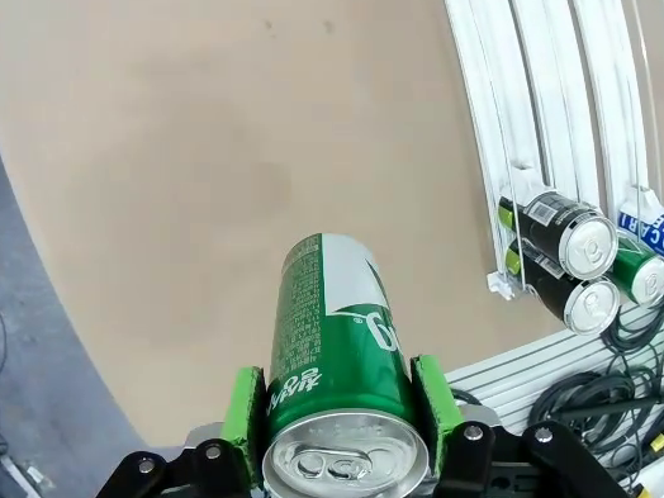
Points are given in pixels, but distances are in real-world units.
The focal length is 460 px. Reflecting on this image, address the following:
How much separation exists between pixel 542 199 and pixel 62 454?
2082 mm

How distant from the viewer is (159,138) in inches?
16.25

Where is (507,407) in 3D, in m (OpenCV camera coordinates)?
(0.312, 0.285, 0.748)

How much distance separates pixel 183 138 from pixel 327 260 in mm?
286

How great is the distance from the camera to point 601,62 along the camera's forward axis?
0.411 meters

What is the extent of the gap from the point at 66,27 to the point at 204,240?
0.869ft

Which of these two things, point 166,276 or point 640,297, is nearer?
point 640,297

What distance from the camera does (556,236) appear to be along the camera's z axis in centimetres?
33.6

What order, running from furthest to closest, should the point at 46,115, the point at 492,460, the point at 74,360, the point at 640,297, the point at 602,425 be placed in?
the point at 74,360
the point at 602,425
the point at 46,115
the point at 640,297
the point at 492,460

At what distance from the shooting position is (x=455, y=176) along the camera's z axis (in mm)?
449

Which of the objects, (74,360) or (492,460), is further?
(74,360)

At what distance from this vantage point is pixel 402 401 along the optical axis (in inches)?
4.86

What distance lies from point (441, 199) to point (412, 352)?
0.183 m

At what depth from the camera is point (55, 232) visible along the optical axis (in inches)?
17.04

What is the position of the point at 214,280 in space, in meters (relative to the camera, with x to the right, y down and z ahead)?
(-0.122, 0.033, 0.467)

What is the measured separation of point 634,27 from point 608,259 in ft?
0.980

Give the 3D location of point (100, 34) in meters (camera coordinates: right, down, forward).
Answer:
(-0.226, -0.206, 0.372)

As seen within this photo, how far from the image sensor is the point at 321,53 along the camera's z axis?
0.399 m

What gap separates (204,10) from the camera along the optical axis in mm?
376

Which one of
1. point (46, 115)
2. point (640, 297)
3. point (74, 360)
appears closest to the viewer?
point (640, 297)

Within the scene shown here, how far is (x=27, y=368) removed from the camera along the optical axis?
1.476 meters

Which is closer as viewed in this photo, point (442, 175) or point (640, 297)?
point (640, 297)

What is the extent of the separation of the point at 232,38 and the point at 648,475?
1.192m
